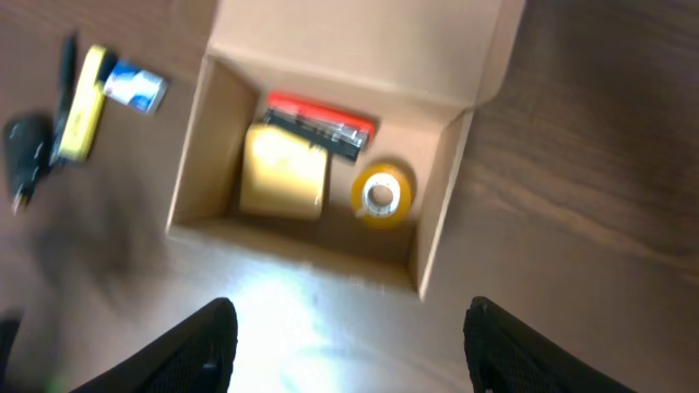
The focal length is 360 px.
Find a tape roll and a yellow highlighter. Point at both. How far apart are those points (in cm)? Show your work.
Tape roll: pixel (382, 190), depth ≈ 32.8 cm
Yellow highlighter: pixel (101, 59), depth ≈ 34.4 cm
Gap in the image plane ≈ 30.3 cm
Depth gap = 34.4 - 32.8 = 1.6 cm
Total distance = √(gap in the image plane² + depth gap²) = √(30.3² + 1.6²) = 30.3 cm
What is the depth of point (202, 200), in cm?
29.4
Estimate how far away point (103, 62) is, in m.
0.346
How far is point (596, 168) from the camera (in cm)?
32.0
